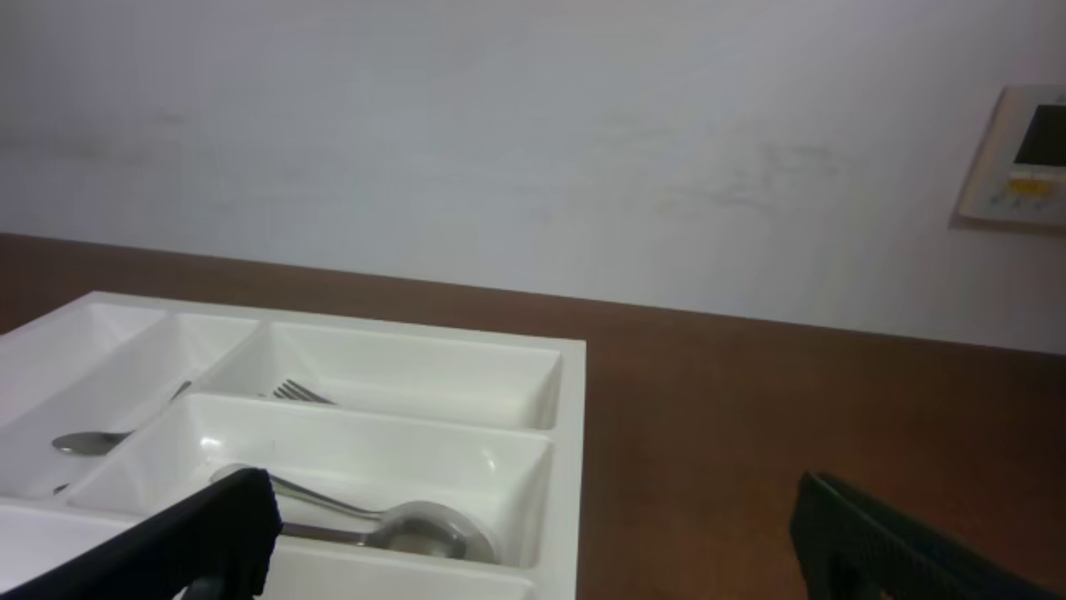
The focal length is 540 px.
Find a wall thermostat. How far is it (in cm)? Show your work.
Location: (1016, 184)
Edge pixels: (1011, 222), (1020, 87)
Apparent span = sqrt((1020 - 1011)**2 + (222 - 87)**2) = 135 px
Real span ~ 12.8 cm
Depth = focal length * real span / apparent span = 540 * 12.8 / 135 = 51.2 cm
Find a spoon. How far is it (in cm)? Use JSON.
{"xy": [423, 527], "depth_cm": 31.0}
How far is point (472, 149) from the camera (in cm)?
59.4
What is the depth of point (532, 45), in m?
0.543
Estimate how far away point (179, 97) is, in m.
0.619
